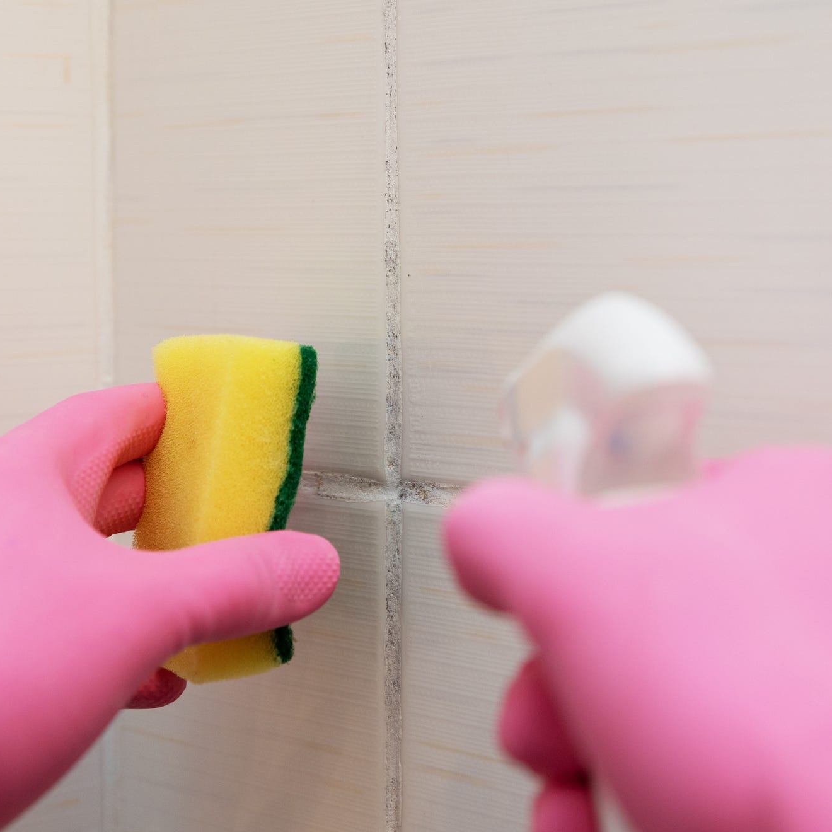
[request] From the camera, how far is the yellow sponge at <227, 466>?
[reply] The distance between the lens and the yellow sponge at <227, 466> is 0.415 m.
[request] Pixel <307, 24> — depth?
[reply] The camera is separated from pixel <307, 24> by 0.445 m.
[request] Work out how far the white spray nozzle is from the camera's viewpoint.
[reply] From the lens, the white spray nozzle is about 0.312 m away.
